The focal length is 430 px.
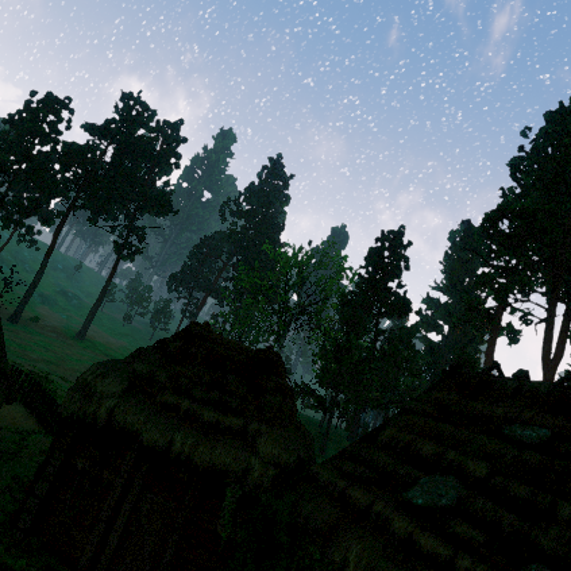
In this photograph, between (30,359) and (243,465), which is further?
(30,359)

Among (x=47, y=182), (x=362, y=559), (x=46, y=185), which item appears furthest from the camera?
(x=46, y=185)

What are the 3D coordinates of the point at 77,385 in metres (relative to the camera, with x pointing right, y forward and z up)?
(-5.59, 11.95, -2.63)

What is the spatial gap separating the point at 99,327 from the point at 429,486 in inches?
3104

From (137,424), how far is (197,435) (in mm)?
1547

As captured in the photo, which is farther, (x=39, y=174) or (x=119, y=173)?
(x=119, y=173)

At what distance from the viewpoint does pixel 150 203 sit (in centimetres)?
6493

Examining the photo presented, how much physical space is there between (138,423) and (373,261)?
132 feet

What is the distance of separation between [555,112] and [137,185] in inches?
2068

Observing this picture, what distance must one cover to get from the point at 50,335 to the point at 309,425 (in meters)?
35.8

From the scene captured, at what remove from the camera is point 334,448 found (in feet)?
145

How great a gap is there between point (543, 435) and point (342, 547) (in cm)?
443

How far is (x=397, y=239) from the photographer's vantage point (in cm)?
5014

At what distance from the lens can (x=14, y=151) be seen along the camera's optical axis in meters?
54.8

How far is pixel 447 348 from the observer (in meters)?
70.8

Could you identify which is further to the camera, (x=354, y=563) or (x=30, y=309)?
(x=30, y=309)

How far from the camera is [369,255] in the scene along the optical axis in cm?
4941

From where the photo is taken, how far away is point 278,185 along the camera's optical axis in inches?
3048

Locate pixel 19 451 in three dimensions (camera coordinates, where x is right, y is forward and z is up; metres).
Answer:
(-9.84, 16.70, -6.06)

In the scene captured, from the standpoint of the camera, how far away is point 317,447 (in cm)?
4342

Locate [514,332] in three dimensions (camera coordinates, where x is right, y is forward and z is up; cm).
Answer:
(1692, 3222, -337)

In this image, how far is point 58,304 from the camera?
265ft

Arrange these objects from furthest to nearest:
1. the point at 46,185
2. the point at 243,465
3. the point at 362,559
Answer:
the point at 46,185 > the point at 243,465 > the point at 362,559
